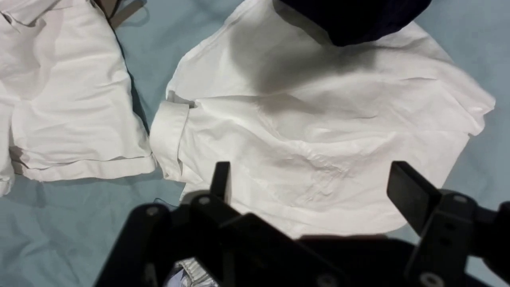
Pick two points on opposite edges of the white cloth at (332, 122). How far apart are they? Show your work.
Actual size ≈ 38.3 cm
Edge pixels: (175, 70), (454, 163)
Size in pixels = √((454 - 175)² + (163 - 70)²) = 294 px
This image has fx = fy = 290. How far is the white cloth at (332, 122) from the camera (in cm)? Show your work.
Distance from the camera = focal length × actual size / size in pixels = 290 × 38.3 / 294 = 37.8 cm
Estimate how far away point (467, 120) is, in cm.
35.4
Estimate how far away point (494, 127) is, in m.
0.380
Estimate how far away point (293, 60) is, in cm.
37.3
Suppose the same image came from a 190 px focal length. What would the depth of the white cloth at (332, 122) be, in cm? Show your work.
Distance from the camera = focal length × actual size / size in pixels = 190 × 38.3 / 294 = 24.8 cm
